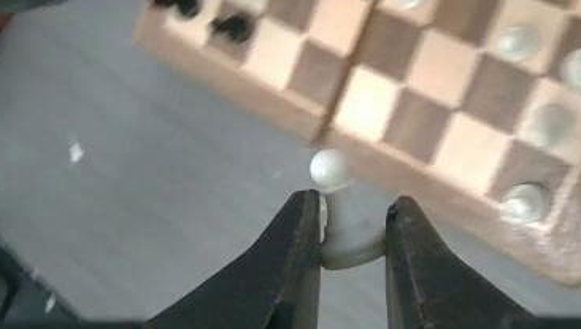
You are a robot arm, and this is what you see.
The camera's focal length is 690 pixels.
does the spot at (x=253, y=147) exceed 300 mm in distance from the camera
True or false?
true

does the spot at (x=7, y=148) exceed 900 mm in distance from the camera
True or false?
false

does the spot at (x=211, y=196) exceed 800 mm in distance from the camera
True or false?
false

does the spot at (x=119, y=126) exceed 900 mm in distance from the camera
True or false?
false

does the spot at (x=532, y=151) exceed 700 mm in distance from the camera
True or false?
false

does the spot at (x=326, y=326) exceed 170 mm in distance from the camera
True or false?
true

